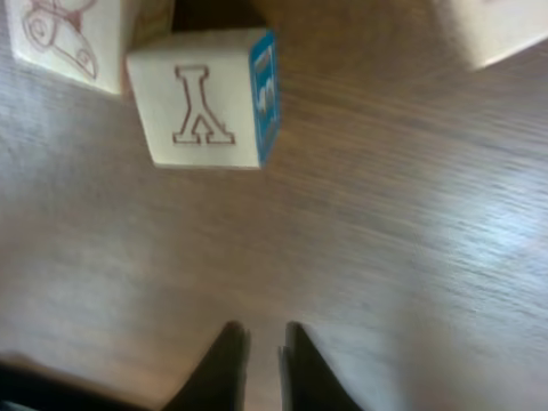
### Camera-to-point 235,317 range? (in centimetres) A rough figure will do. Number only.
19

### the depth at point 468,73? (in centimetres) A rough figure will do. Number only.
11

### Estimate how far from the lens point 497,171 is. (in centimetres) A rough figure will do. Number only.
12

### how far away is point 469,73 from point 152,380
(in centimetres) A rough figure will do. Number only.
24

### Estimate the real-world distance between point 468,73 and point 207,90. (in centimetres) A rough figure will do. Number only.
7

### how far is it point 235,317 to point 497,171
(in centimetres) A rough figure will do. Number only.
13

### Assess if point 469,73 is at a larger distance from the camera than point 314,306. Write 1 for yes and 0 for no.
0

